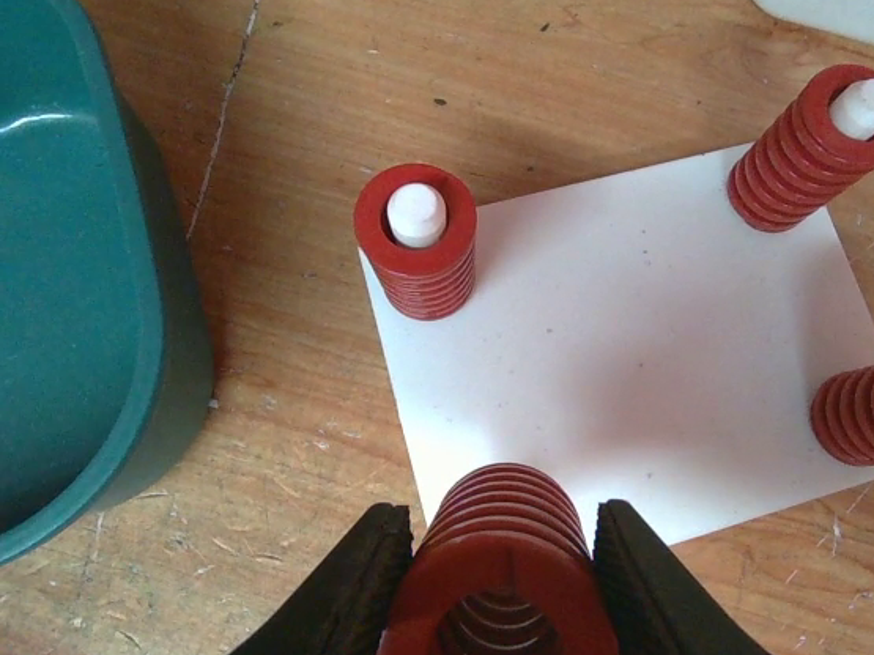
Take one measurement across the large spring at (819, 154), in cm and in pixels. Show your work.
Physical span ≈ 2.8 cm
Opposite edges: (787, 109), (844, 189)
Span in the image = sqrt((844 - 787)^2 + (189 - 109)^2) = 98 px
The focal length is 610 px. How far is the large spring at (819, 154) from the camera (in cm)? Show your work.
Depth = focal length * physical span / span in the image = 610 * 2.8 / 98 = 17.4 cm
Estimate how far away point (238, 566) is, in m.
0.189
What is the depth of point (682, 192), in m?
0.210
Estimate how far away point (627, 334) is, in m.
0.198
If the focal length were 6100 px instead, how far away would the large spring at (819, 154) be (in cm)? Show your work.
Depth = focal length * physical span / span in the image = 6100 * 2.8 / 98 = 174.3 cm
